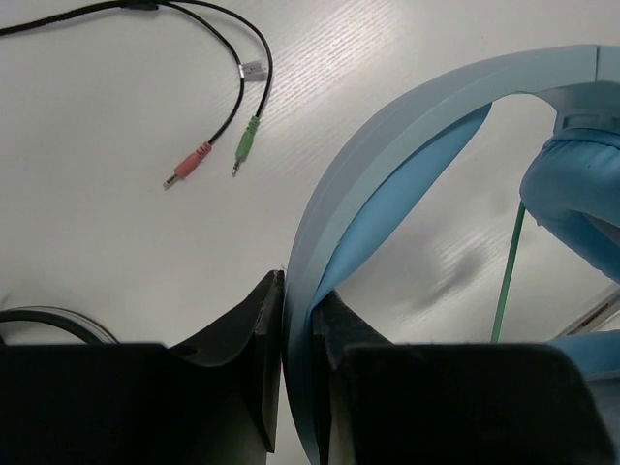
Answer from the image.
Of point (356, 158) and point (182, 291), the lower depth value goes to point (356, 158).
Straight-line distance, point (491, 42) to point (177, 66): 25.4 cm.
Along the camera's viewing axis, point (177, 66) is 29.3 cm out.
